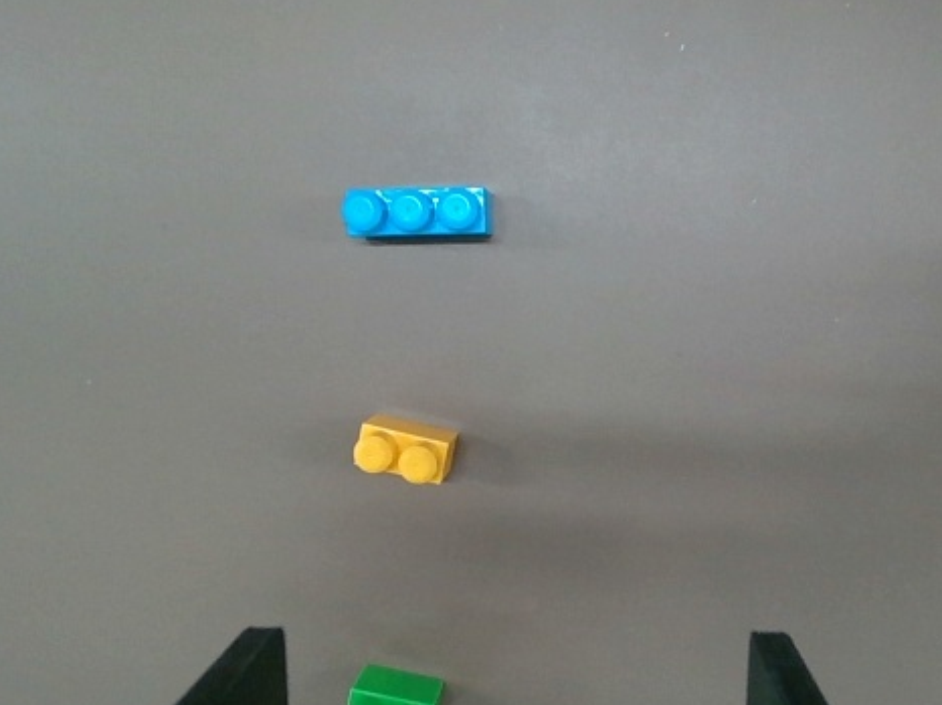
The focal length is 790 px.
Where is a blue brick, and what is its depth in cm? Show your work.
Location: (453, 211)
Endpoints: (342, 214), (490, 211)
Span in pixels = sqrt((490 - 342)^2 + (214 - 211)^2) = 148 px
True span ≈ 9.7 cm
Depth = focal length * true span / span in pixels = 790 * 9.7 / 148 = 51.8 cm
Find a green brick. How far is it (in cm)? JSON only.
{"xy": [391, 701], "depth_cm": 56.6}
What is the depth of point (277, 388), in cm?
58.3
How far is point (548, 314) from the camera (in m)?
0.57
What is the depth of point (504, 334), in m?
0.57
